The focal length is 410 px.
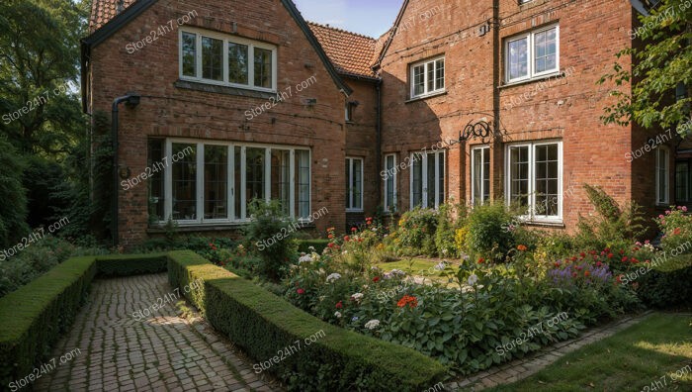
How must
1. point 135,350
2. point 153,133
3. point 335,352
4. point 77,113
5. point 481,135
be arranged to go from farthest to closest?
1. point 77,113
2. point 481,135
3. point 153,133
4. point 135,350
5. point 335,352

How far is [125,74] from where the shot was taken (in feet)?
35.3

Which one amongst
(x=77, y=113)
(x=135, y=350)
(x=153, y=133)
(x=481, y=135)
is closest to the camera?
(x=135, y=350)

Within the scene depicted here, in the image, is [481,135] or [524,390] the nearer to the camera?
[524,390]

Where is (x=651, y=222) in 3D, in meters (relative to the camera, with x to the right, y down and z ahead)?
(7.80, 0.67, 10.45)

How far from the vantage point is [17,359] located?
354 centimetres

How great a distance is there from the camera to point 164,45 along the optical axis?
37.0 feet

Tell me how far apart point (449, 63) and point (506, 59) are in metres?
2.03

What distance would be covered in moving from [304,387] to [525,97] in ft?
36.0

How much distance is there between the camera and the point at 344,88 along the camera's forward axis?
14.7 metres

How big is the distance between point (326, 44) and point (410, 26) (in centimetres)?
365

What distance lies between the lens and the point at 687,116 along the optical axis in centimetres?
693

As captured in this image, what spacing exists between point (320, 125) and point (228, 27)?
4.14 metres

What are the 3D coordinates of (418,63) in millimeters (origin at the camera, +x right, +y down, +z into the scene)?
(2736, -4969, 15430)

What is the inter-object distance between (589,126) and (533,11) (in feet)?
12.6

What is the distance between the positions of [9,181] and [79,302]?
11.4 ft

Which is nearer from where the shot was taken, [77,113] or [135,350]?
[135,350]

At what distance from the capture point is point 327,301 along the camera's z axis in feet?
18.0

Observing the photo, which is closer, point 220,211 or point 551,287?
point 551,287

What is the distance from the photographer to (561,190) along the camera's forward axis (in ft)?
36.9

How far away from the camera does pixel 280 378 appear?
14.2 ft

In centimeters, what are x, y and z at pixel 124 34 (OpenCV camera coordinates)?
(-583, -424, 1076)

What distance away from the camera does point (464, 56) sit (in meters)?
13.6
